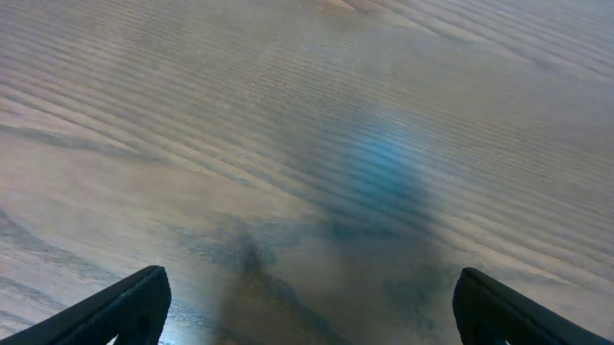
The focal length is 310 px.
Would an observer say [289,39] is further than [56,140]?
Yes

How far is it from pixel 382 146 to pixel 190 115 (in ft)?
0.415

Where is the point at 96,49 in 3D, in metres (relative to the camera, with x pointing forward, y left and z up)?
(0.210, 0.145, 0.085)

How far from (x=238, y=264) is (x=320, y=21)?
196 mm

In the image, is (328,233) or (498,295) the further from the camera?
(328,233)

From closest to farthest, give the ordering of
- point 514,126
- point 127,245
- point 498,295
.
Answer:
point 498,295 → point 127,245 → point 514,126

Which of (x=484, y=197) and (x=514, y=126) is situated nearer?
(x=484, y=197)

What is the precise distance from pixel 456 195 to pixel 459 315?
122 millimetres

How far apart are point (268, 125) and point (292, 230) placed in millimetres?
71

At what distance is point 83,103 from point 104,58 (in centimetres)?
3.7

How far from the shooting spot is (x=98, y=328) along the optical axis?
6.7cm

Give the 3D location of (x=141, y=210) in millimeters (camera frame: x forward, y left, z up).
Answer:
(171, 93, -20)

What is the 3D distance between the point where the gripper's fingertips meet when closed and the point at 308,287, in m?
0.075

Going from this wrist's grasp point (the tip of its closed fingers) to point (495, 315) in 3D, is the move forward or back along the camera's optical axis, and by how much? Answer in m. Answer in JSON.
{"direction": "back", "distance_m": 0.021}

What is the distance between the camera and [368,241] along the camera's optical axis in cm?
18.0

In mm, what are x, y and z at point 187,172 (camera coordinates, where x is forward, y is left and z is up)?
(183, 72, 0)

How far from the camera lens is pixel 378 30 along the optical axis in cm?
25.4

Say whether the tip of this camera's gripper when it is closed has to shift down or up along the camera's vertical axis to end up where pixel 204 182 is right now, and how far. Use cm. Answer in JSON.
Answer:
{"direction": "up", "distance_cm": 2.8}

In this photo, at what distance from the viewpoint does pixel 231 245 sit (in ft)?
0.556

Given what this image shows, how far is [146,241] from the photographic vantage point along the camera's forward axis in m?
0.164

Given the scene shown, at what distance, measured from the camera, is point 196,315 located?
15.3cm

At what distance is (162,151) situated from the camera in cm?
18.6

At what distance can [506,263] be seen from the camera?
18.5 cm

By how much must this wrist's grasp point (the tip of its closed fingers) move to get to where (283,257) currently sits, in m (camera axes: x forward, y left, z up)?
(0.075, 0.013, -0.012)

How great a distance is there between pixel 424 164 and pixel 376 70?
0.082m

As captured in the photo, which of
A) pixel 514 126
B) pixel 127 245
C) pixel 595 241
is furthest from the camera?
pixel 514 126

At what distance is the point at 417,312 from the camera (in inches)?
6.58
